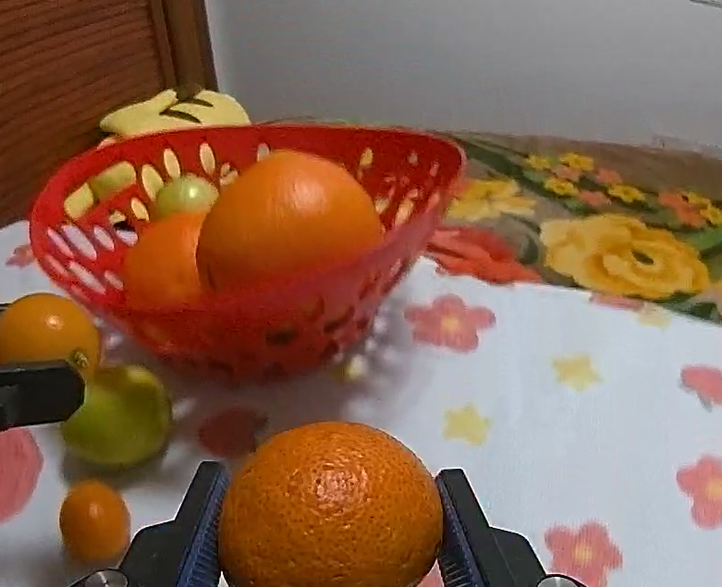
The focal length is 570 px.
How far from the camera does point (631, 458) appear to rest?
24.8 centimetres

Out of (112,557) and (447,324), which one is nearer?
(112,557)

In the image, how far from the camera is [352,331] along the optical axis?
292 millimetres

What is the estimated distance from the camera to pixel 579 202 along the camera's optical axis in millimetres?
1097

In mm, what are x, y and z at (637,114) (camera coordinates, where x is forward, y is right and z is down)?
(1865, 1027, -675)

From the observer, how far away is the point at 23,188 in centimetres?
93.8

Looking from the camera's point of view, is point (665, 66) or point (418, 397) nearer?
point (418, 397)

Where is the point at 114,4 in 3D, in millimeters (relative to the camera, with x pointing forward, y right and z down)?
(1061, -533, -652)

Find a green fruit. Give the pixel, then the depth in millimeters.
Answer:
(119, 426), 237 millimeters

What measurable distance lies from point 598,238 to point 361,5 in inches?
58.99

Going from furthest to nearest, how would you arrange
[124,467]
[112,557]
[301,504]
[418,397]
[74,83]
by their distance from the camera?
1. [74,83]
2. [418,397]
3. [124,467]
4. [112,557]
5. [301,504]

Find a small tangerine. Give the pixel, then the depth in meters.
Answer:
(93, 519), 0.204 meters

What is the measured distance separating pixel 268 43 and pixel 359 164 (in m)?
2.097

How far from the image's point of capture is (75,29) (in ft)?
3.212

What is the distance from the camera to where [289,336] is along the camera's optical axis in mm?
256

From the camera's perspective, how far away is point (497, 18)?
6.109ft

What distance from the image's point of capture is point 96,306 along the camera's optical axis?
229 mm

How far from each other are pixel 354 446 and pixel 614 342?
0.883 feet

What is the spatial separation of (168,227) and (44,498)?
0.528 feet
